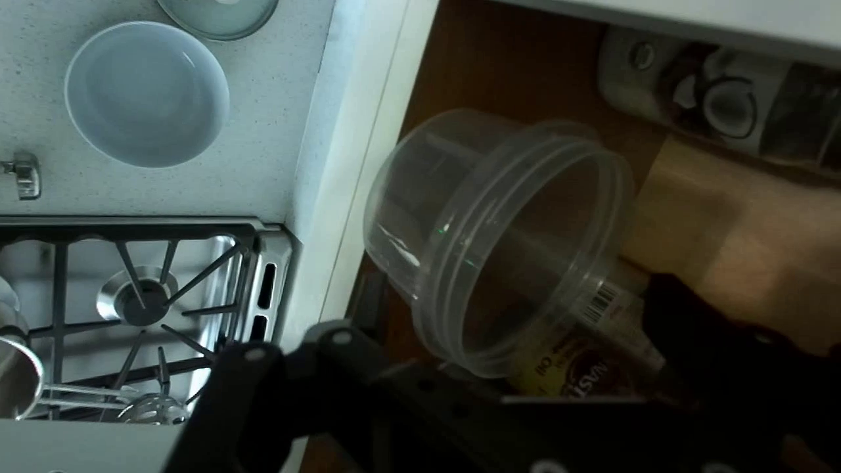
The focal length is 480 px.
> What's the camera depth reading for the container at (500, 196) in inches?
Approx. 7.0 inches
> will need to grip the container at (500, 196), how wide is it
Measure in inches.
Approx. 4.2 inches
